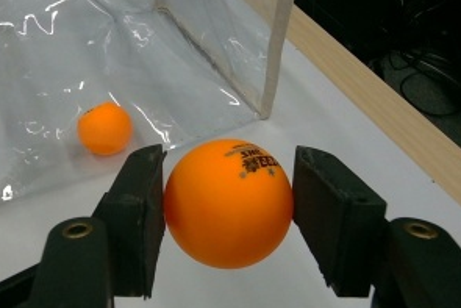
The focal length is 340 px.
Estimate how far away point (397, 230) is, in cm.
6.6
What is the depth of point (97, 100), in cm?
29.9
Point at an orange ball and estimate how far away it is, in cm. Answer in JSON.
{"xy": [227, 188], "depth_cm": 7.8}
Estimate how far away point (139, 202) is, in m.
0.070
